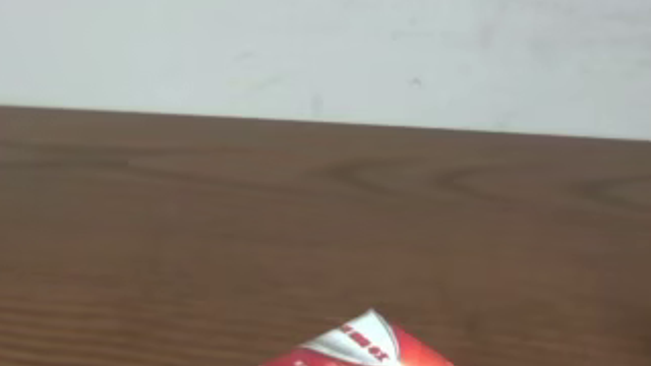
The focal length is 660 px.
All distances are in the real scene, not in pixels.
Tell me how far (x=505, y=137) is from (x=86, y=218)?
14.71 inches

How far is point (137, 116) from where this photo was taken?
644mm

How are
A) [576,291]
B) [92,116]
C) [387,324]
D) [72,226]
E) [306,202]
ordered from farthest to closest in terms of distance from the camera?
[92,116]
[306,202]
[72,226]
[576,291]
[387,324]

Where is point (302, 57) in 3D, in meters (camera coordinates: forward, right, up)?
(0.623, -0.022, 0.114)

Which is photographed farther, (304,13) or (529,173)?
(304,13)

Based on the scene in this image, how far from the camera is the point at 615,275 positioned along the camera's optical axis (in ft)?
1.388

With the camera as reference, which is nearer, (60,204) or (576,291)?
(576,291)

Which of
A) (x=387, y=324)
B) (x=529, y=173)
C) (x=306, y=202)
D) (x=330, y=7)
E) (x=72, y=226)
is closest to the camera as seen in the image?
(x=387, y=324)

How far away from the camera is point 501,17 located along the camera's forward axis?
587 mm

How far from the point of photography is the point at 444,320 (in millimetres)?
380

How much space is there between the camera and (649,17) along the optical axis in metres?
0.574

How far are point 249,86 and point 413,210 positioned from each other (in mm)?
231

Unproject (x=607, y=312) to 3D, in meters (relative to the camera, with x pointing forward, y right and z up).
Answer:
(0.388, 0.169, -0.077)

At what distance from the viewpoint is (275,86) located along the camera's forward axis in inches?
25.13

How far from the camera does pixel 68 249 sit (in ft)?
1.441

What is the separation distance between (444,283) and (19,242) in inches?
11.24

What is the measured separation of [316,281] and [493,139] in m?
0.277

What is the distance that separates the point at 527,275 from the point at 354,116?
27.3cm

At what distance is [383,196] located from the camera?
1.684 feet

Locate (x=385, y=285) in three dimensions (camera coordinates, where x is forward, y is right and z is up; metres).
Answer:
(0.410, 0.037, -0.065)

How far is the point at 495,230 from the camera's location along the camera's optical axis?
0.470 metres

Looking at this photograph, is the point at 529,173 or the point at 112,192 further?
the point at 529,173

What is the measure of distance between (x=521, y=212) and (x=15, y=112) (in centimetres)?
48.3
